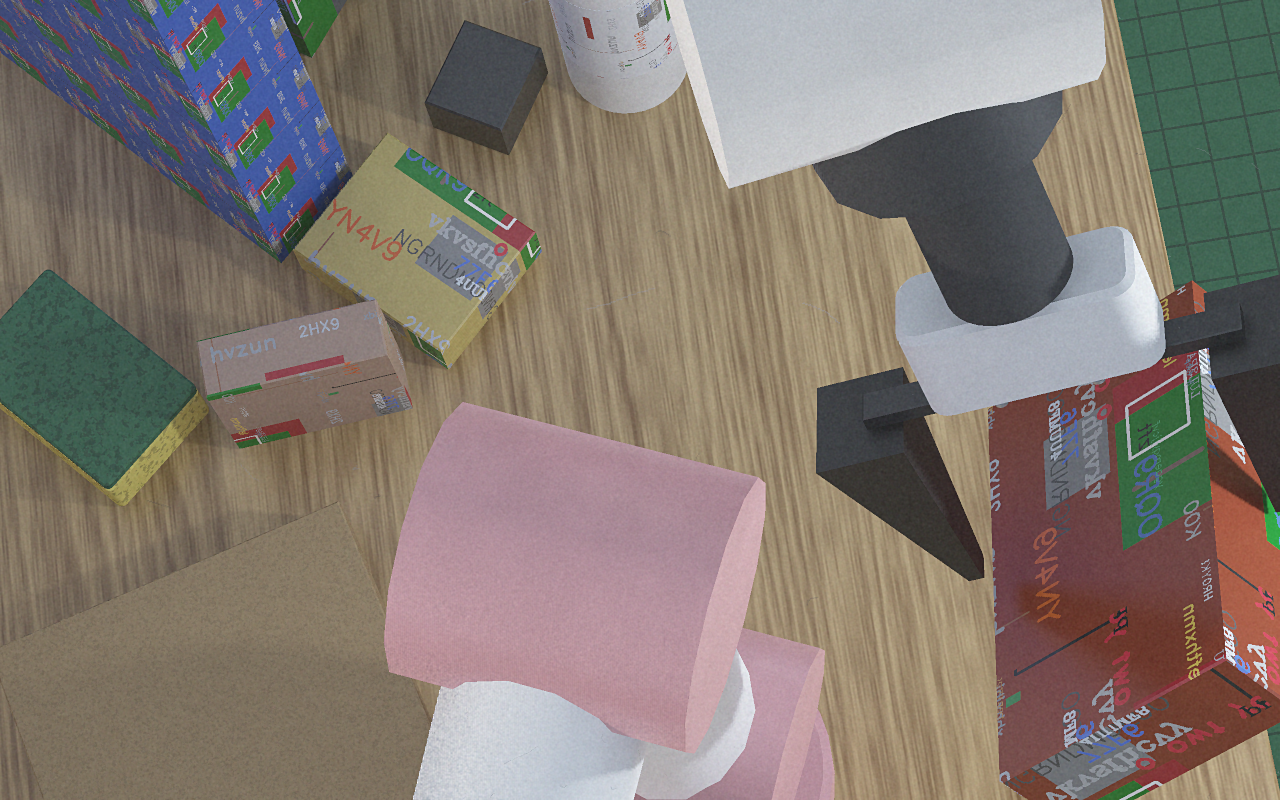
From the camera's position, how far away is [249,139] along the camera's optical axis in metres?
1.517

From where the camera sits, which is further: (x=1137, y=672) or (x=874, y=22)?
(x=1137, y=672)

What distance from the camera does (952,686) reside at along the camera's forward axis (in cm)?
153.5

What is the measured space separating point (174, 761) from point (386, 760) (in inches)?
3.77

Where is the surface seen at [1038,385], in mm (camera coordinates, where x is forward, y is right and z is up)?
(1143, 133, 5)

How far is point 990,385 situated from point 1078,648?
10.8 cm

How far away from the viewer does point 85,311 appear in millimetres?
1595

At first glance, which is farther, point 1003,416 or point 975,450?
point 975,450

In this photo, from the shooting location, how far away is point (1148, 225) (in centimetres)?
159.7

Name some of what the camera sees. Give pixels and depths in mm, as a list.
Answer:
- sponge (92, 388): 1582 mm

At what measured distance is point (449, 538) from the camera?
3.532ft

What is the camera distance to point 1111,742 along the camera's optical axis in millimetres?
1164

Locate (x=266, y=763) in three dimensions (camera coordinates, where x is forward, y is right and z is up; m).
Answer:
(1.520, -0.166, -0.162)

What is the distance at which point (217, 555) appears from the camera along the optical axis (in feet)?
5.099

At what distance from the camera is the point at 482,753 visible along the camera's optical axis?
1096mm

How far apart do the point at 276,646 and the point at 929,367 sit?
0.491m

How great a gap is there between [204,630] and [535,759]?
0.480 metres
